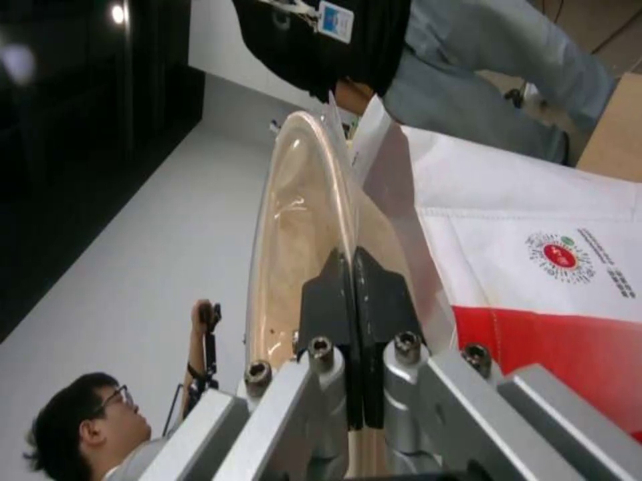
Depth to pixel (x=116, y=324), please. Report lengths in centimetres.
Close to 276.1 centimetres.
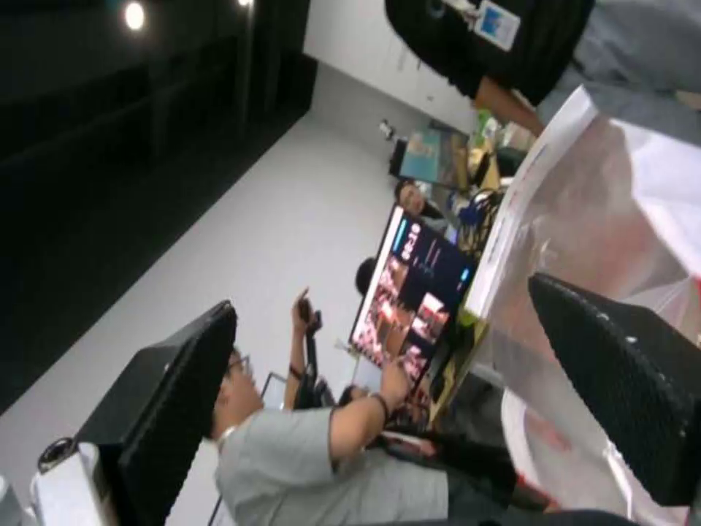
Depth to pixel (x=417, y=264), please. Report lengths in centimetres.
Close to 131.1 centimetres.
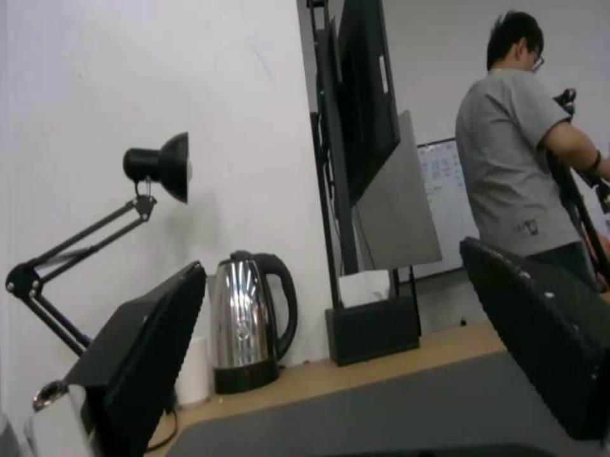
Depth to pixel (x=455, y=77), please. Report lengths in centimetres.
Close to 299.9 centimetres.
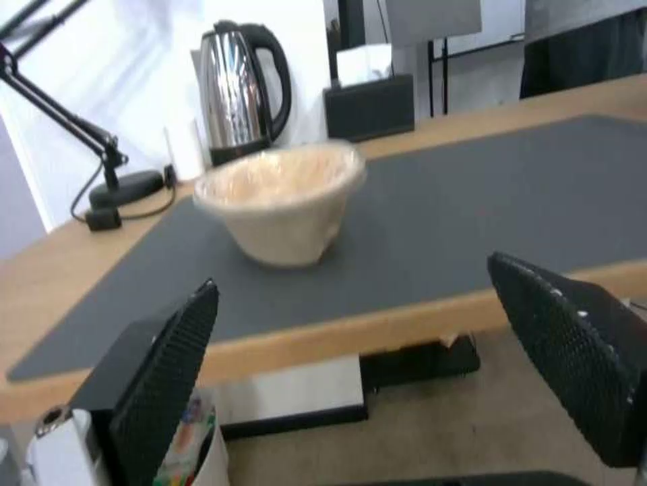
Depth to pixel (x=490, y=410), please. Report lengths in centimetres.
Close to 112.6 centimetres.
